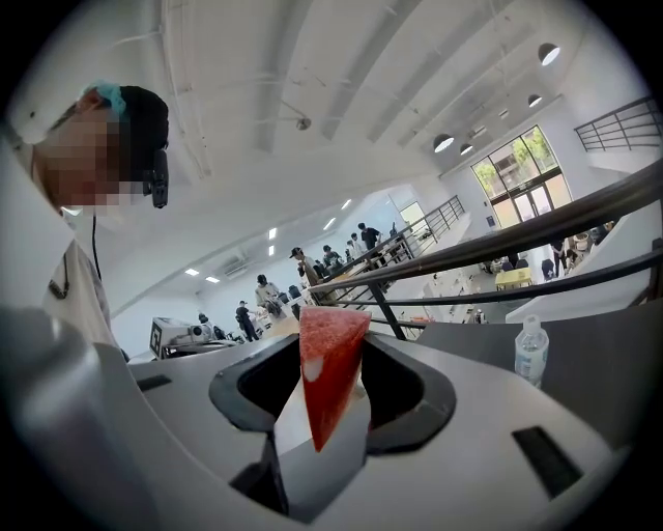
Between pixel (373, 130) and pixel (261, 147), which is further from where the shot was taken? Tell me briefly.

I think pixel (373, 130).

Range to pixel (354, 120) (meters)? Tell me briefly.

I'd say 2.85 m.

How far into the scene is pixel (320, 297), counting from the camera (meters)? Tell me briefly.

The camera is 2.44 m from pixel (320, 297).

Now find how far pixel (354, 120) is from pixel (320, 297). (Unit: meters) Tell me briefly.

Just about 3.86 m.

Which one is closer to the lens, pixel (282, 160) or pixel (460, 353), in this image? Tell me briefly.

Pixel (460, 353) is closest.

